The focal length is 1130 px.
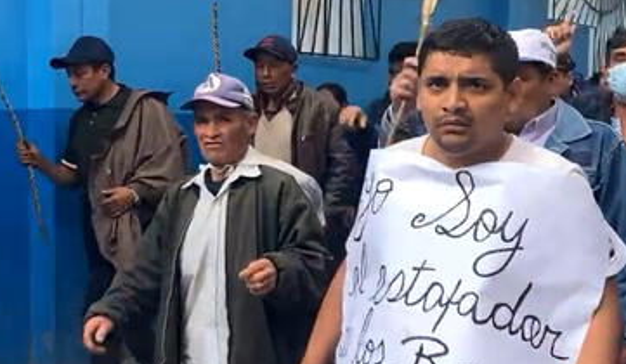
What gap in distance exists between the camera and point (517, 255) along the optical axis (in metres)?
2.33

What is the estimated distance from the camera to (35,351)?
545cm

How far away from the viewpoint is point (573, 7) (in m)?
10.6

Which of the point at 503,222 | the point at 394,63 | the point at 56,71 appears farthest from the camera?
the point at 394,63

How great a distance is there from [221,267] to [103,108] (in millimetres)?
1965

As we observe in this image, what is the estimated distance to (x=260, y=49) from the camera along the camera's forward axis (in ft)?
18.2

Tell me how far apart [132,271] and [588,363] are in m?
1.61

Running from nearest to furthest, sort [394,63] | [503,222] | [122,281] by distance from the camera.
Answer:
[503,222] → [122,281] → [394,63]

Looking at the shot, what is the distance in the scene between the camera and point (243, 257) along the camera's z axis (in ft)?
11.2

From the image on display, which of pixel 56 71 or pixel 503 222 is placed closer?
pixel 503 222

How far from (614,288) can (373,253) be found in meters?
0.52

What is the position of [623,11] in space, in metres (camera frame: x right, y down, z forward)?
(3.17, -1.75, 11.62)

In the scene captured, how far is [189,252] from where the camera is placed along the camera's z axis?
345 centimetres

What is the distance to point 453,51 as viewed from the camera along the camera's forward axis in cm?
239

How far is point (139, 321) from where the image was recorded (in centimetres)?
353

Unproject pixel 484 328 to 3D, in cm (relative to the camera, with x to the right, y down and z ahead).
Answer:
(35, 30, 232)

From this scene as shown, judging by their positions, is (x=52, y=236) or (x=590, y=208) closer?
(x=590, y=208)

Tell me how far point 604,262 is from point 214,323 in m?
1.43

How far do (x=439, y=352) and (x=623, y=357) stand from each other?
0.78 meters

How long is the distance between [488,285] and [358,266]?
0.35 m

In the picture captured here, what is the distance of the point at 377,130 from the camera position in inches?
239

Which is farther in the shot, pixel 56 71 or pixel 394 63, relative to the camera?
pixel 394 63

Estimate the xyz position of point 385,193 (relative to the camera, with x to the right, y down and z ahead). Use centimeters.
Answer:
(16, 3, 253)
